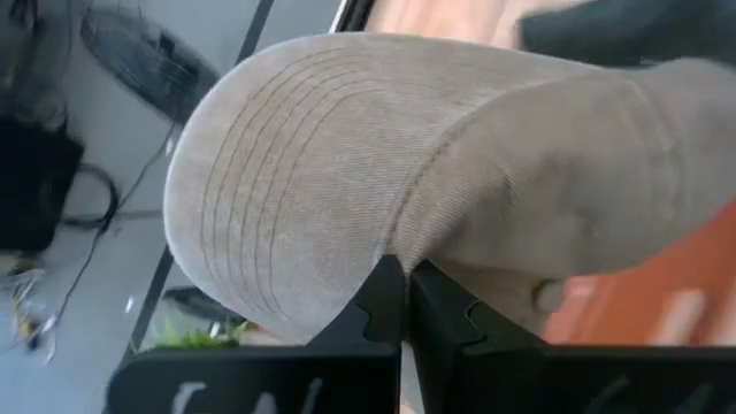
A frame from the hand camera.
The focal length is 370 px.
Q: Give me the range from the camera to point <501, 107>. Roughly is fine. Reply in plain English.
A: I'd estimate 11 centimetres.
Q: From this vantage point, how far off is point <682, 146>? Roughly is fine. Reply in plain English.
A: About 12 centimetres from the camera.
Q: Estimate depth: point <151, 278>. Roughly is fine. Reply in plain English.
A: About 155 centimetres from the camera.
